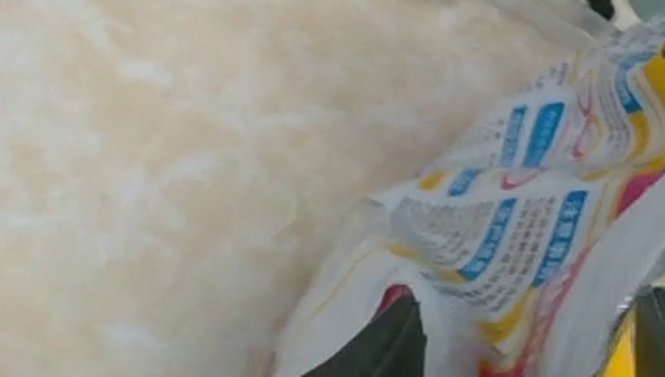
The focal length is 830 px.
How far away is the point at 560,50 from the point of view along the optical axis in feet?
1.697

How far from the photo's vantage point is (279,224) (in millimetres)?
431

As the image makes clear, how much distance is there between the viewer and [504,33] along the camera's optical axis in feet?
1.684

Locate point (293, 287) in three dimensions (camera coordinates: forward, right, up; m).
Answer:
(0.418, -0.017, -0.048)

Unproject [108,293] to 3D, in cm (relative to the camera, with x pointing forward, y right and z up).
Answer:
(40.2, -9.6, -4.7)

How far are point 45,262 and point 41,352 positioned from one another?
0.040 meters

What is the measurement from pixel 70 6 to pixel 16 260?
13.6cm

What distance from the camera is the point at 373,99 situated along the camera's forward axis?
473mm

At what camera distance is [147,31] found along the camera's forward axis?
0.462m

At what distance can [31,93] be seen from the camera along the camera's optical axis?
436 millimetres

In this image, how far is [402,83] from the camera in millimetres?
481

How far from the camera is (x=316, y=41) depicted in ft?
1.580

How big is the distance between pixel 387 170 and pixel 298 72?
0.072 metres

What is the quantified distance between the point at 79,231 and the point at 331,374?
325 mm

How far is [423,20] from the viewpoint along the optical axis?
504mm

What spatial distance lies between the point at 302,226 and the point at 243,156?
47 mm

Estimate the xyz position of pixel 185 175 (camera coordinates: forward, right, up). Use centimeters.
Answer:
(43.3, -6.8, 0.6)

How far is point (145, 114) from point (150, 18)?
5.7 cm
